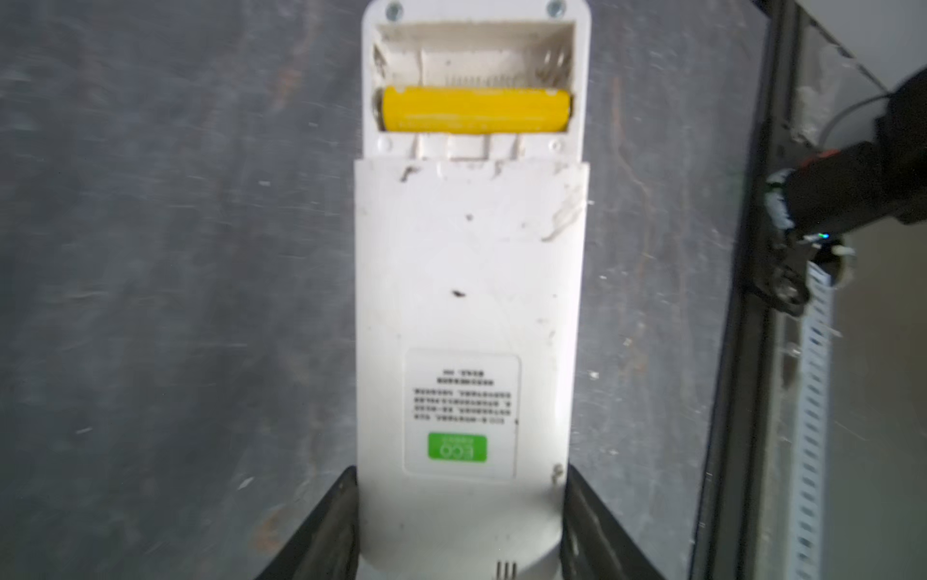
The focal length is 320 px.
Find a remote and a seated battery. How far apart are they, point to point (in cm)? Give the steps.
Remote: pixel (469, 281), depth ≈ 7.6 cm
Seated battery: pixel (476, 109), depth ≈ 7.4 cm
Difference across the image ≈ 3.6 cm
Depth difference = 7.6 - 7.4 = 0.2 cm
Straight-line distance = √(difference across the image² + depth difference²) = √(3.6² + 0.2²) = 3.6 cm
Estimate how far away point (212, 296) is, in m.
0.17
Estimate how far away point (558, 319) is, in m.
0.08
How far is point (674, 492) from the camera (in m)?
0.24
